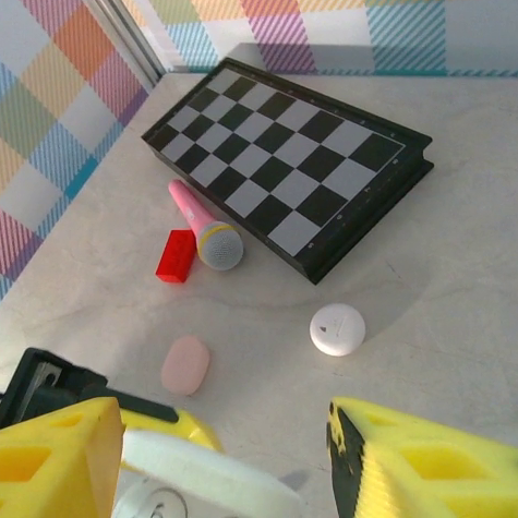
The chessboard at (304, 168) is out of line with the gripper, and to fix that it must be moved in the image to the left.
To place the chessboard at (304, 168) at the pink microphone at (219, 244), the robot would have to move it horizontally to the left in the image.
